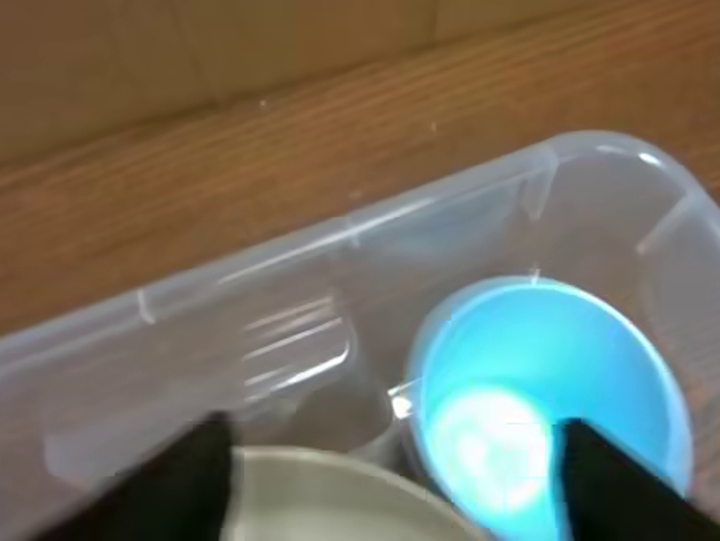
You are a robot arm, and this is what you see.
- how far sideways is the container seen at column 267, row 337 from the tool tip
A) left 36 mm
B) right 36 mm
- A
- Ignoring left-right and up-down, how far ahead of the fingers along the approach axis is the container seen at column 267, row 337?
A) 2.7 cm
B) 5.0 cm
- B
